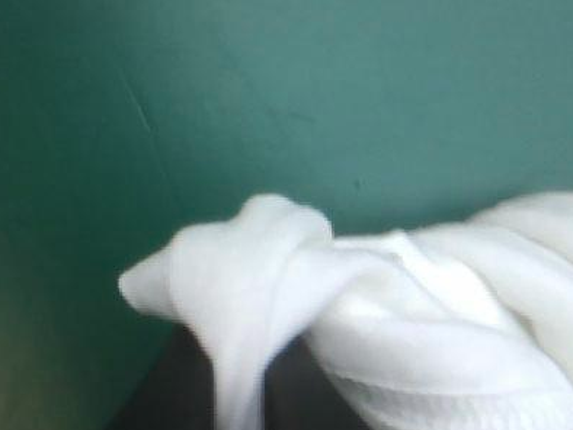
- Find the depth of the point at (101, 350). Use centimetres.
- 20.8 centimetres.
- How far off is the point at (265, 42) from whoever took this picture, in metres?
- That's 0.208 metres.
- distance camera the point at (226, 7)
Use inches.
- 8.2 inches from the camera.
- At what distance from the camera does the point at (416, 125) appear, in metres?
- Around 0.210 metres.
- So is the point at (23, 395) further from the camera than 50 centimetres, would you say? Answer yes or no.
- No.
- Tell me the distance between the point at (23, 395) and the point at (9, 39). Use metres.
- About 0.104 metres apart.
